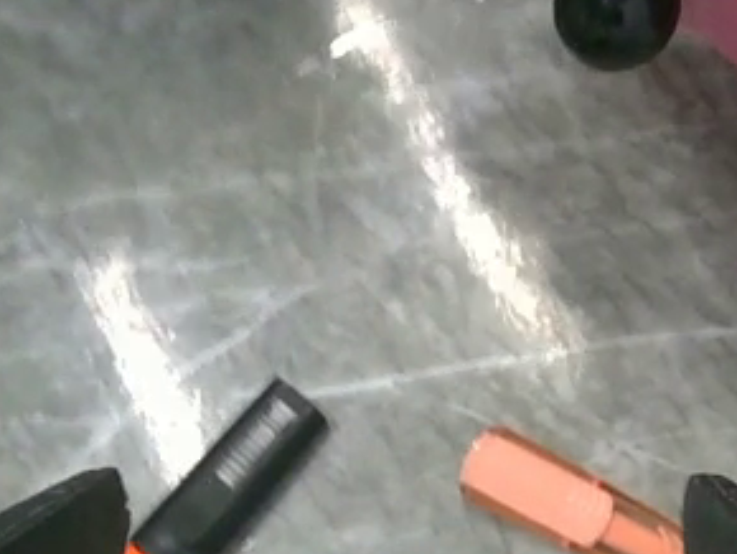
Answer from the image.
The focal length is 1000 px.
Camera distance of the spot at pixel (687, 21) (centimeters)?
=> 25.3 centimeters
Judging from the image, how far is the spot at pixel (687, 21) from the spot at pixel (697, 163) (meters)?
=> 0.106 meters
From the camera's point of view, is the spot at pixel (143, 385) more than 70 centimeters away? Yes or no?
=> no
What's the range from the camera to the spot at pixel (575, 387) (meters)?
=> 0.333 meters
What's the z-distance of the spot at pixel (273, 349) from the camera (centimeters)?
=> 35.3 centimeters
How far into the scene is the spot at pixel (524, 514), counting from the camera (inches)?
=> 12.2 inches
